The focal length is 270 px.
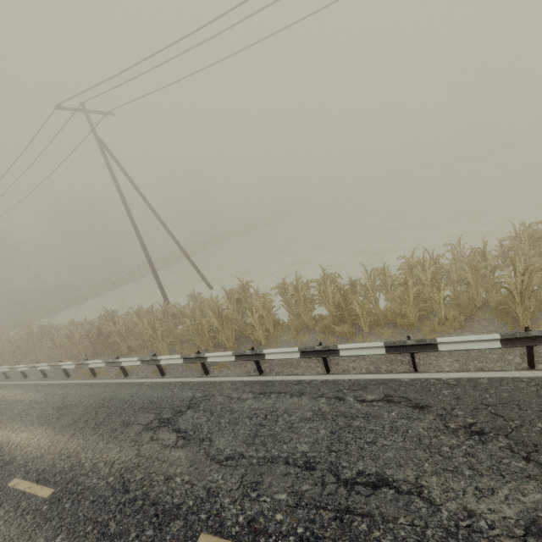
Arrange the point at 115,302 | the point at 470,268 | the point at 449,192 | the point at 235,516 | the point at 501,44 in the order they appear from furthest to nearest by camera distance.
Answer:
the point at 501,44 > the point at 115,302 > the point at 449,192 > the point at 470,268 > the point at 235,516

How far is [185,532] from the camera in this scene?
4.20 m

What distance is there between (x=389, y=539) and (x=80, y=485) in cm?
612

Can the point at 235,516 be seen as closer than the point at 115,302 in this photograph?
Yes

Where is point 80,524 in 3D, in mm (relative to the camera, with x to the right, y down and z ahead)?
(-3431, 4577, 4891)

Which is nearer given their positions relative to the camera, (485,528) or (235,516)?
(485,528)

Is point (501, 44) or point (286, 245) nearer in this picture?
point (286, 245)

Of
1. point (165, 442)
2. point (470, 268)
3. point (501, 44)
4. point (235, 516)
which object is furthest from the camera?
point (501, 44)

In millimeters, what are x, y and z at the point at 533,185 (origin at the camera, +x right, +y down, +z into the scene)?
(20326, -6666, 21016)

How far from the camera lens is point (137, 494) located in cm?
511

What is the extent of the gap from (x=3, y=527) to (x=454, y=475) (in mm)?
8330

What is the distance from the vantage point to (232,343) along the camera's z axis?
10055mm

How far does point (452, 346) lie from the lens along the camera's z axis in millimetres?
5406

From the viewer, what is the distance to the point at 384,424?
4898mm

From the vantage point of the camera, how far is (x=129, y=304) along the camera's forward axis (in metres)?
27.3

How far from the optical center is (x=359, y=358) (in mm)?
7188

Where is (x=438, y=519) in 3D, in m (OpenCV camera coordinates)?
(2.10, 3.12, 3.40)
